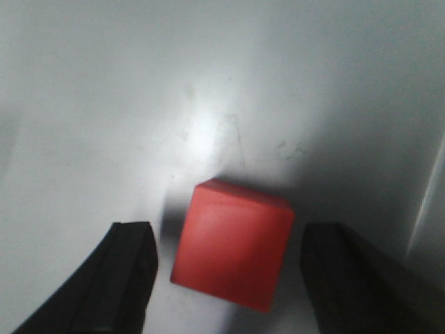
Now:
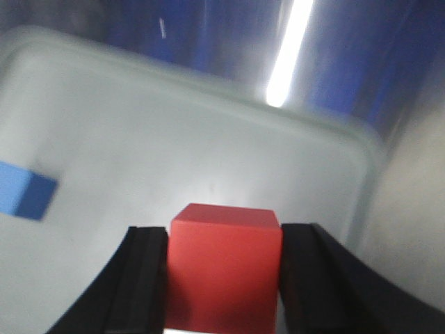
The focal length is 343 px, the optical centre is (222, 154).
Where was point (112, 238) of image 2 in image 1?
[23, 175]
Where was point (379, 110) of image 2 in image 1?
out of view
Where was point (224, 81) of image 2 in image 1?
out of view
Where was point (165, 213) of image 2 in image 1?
[105, 129]
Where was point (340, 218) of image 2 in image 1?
[422, 120]
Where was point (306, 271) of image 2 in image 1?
on the gripper
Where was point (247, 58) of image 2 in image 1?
out of view
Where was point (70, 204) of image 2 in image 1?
out of view
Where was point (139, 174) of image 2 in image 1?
[53, 61]
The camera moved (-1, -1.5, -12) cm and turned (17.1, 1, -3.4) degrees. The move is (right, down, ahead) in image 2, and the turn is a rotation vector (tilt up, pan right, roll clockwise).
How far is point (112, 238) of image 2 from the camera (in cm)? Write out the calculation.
Same point in image 1: (23, 175)
Lens distortion: small
Corrected for the turn = (23, 175) rotated by (-17.1, -1, 3.4) degrees = (-2, 270)
Disparity in x = -2 − 112 = -114 px
Pixels from centre = -2 − 222 = -224 px
Depth = (focal length × move right − pixels from centre × move ahead) / disparity = (343 × (-1) − (-224) × (-12)) / (-114) = (-343 − 2688) / (-114) = -3031 / (-114) = 26.6 cm
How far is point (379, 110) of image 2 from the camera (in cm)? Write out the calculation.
Same point in image 1: out of view, so can't triangulate
Depth by eye ≈ 28.0 cm
